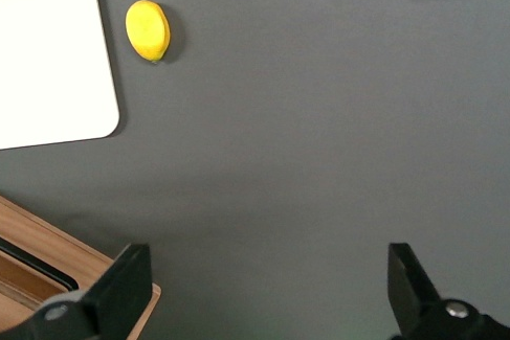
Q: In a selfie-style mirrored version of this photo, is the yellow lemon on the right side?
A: Yes
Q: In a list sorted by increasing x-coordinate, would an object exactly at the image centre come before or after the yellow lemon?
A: After
